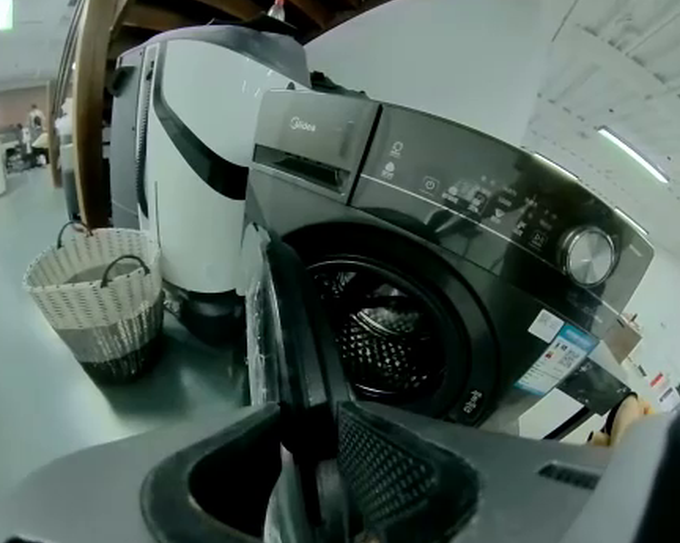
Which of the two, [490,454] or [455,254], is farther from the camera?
[455,254]

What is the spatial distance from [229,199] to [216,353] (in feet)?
1.864

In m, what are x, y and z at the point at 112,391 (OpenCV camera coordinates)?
(-0.742, 0.393, 0.517)

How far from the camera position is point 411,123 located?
25.2 centimetres

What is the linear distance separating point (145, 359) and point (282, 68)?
3.336 ft

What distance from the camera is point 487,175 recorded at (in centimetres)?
23.5

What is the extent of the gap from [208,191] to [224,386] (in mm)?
641

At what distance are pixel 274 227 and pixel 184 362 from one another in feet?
2.263

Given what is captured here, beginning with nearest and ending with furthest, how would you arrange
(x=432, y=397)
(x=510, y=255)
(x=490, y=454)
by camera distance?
(x=490, y=454) < (x=510, y=255) < (x=432, y=397)

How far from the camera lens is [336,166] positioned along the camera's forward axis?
30.0 centimetres

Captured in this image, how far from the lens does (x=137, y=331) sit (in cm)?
53.3

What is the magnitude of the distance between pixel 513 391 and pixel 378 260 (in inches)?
11.00

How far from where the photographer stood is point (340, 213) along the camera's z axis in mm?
320

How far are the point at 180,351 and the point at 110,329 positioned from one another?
1.049 feet

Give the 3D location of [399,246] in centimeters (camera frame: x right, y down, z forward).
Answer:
(7.6, -3.3, 30.6)

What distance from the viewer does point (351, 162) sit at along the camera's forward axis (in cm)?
28.9

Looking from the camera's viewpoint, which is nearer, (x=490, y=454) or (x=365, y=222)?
(x=490, y=454)

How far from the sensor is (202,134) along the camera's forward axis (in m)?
0.516

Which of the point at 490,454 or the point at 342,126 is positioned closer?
the point at 490,454

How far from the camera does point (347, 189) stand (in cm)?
30.3

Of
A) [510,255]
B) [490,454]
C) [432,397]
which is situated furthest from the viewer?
[432,397]

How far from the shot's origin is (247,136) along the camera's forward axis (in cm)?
58.7

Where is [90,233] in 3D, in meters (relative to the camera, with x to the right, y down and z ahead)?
(-0.845, -0.149, 0.555)
